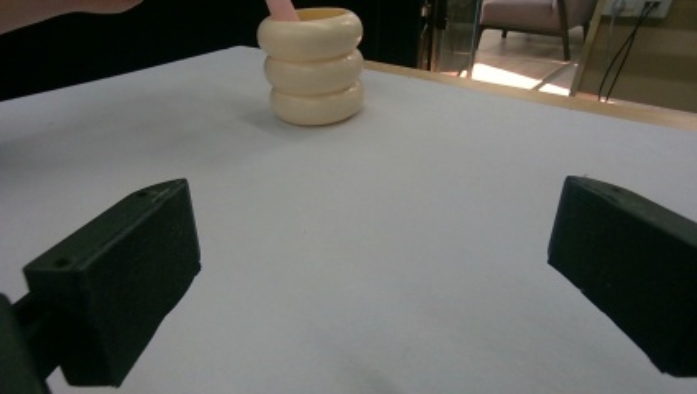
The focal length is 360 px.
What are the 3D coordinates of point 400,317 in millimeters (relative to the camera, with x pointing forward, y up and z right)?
(177, -60, 26)

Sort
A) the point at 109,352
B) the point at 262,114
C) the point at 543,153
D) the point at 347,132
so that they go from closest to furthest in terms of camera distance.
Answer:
the point at 109,352 → the point at 543,153 → the point at 347,132 → the point at 262,114

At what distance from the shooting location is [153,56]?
2.692ft

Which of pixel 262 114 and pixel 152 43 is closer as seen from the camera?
pixel 262 114

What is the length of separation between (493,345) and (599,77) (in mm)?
1506

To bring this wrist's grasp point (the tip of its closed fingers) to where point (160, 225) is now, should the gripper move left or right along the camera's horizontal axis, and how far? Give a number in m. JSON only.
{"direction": "left", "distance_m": 0.048}

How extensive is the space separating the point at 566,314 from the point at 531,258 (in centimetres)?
3.8

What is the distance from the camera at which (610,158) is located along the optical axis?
0.934 feet

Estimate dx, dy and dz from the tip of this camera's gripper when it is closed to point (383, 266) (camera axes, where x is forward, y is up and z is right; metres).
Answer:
(0.093, -0.034, 0.012)

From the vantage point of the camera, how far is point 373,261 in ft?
0.683

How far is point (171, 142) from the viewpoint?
1.186 ft

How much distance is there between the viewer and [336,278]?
0.200m

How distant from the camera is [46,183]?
0.306 meters

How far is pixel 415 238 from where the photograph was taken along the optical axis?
0.731ft

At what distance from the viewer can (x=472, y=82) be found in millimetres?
513

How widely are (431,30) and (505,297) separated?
157.5 cm

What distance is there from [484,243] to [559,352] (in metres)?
0.072

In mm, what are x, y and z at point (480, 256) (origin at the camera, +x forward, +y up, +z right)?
(206, -35, 77)

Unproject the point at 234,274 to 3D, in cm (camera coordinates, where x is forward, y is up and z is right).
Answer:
(20.7, -4.5, -6.6)

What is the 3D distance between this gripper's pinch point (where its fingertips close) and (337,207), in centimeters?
14.3

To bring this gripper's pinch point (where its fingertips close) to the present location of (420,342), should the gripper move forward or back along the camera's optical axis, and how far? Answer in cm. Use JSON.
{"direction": "forward", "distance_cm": 5.2}

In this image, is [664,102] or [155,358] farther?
[664,102]

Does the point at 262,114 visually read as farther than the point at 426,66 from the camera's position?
No

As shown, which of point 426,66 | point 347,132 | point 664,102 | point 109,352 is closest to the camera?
point 109,352

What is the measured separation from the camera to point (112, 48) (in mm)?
759

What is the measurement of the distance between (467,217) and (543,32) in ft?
10.683

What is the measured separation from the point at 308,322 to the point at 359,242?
0.063 m
